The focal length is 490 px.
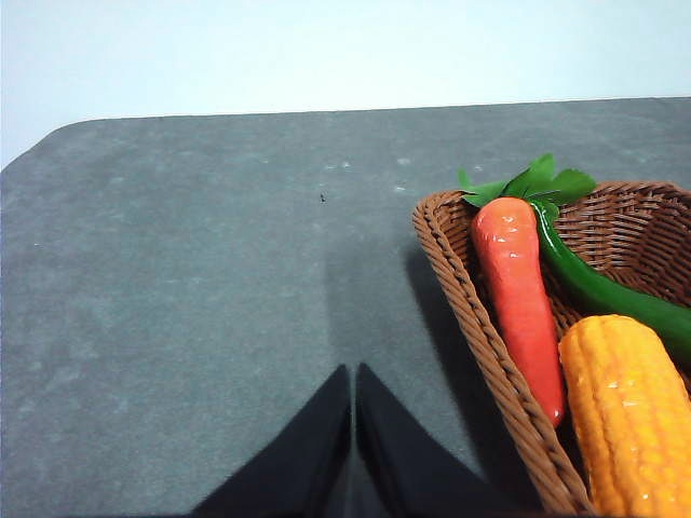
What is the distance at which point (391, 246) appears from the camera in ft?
1.326

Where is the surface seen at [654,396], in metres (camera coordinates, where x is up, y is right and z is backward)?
(-0.054, 0.115, -0.193)

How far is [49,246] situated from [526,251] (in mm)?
370

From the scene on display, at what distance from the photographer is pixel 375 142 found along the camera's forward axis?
613 mm

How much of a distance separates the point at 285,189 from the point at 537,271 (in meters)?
0.288

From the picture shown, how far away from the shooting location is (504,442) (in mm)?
245

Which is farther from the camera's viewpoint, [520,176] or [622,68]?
[622,68]

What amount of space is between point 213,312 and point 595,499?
0.246 meters

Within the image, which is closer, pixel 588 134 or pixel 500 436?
pixel 500 436

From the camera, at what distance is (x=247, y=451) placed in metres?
0.243

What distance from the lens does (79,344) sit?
1.002 ft

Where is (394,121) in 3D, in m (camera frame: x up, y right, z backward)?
(0.192, 0.049, -0.687)

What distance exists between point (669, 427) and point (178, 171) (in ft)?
1.640

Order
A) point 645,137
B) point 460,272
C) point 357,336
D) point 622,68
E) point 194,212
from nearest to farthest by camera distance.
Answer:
point 460,272 → point 357,336 → point 194,212 → point 645,137 → point 622,68

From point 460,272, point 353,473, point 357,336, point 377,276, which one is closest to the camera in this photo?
point 353,473

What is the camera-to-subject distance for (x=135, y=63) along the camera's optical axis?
2.138 ft

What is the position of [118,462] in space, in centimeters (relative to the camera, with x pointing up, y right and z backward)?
(-9.8, -11.6, -23.7)

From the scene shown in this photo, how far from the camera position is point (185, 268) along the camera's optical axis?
377 millimetres

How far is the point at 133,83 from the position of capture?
0.665 metres

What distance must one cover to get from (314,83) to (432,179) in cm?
27.9

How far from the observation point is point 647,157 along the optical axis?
1.841 feet

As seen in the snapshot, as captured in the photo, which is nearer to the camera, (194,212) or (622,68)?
(194,212)

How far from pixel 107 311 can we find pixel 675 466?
325 millimetres
